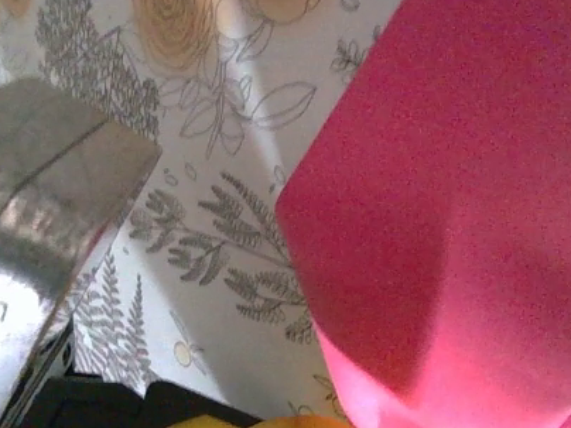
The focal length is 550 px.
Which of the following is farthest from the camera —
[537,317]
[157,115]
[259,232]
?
[157,115]

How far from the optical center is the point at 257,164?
13.3cm

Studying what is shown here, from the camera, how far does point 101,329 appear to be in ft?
0.69

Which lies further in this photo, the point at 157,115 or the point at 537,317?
the point at 157,115

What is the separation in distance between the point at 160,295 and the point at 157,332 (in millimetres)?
14

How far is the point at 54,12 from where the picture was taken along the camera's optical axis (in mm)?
196

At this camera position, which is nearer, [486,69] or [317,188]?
[486,69]

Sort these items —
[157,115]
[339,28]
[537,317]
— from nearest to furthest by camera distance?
[537,317], [339,28], [157,115]

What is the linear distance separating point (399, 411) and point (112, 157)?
74 millimetres

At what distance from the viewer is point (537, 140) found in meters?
0.08

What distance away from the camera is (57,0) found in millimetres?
194

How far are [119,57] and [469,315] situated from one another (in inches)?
5.10

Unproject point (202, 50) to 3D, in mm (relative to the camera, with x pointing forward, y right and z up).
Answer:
(141, -21, 41)

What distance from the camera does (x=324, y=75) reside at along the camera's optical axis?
11.5 cm

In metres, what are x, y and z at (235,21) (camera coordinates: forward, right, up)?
(0.131, -0.012, 0.045)

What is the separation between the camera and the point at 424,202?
0.10m

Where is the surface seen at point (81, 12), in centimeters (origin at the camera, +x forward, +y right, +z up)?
(18.3, -6.7, 6.6)

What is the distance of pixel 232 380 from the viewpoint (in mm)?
154

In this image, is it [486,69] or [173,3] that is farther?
[173,3]

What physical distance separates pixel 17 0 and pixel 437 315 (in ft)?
0.67

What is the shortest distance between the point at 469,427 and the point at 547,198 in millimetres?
44

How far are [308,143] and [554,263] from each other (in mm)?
57

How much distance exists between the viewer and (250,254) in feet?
0.46
